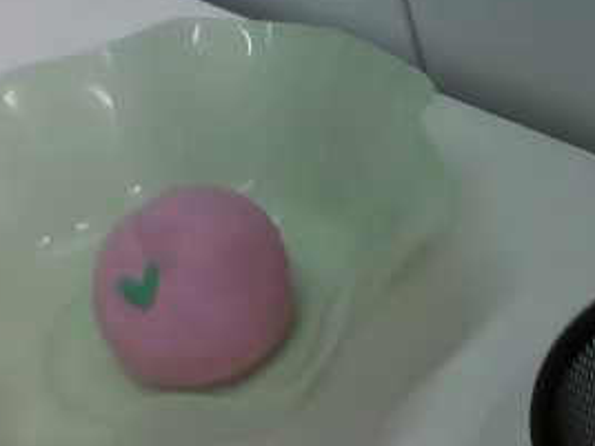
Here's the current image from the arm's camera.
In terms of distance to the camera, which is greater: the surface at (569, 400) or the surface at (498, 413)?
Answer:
the surface at (498, 413)
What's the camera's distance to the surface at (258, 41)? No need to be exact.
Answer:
0.52 m
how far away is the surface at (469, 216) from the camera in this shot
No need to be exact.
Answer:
0.49 m
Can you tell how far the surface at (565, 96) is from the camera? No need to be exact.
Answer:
0.51 m
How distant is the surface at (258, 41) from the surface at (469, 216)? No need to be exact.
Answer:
0.11 m
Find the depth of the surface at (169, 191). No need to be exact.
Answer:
0.46 m
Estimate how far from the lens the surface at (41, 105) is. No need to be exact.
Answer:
0.52 m
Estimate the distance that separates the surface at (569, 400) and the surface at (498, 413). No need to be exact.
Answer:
0.12 m
